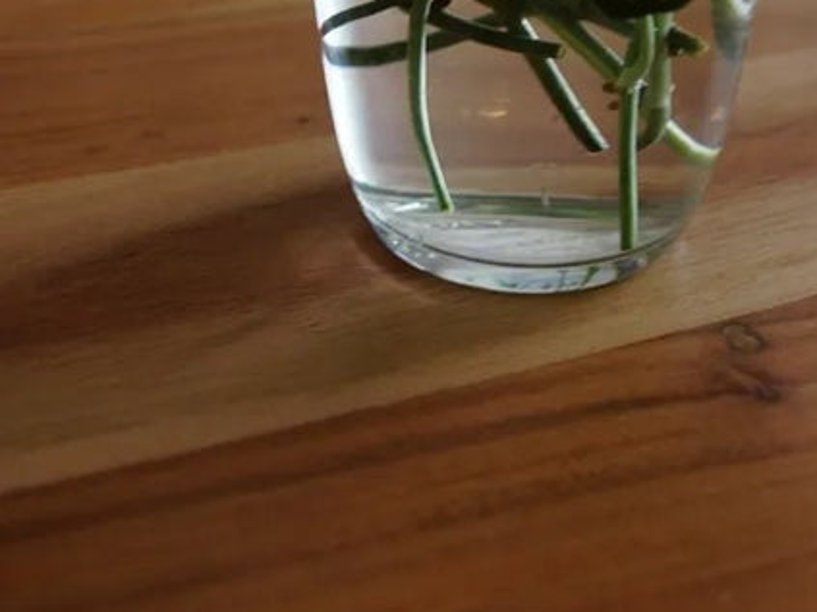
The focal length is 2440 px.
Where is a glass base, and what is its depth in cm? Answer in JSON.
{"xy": [516, 240], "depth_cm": 52.7}
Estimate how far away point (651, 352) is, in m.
0.514
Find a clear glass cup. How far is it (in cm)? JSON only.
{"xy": [528, 111], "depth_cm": 52.1}
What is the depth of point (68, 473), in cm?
47.2
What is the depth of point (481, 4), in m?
0.507
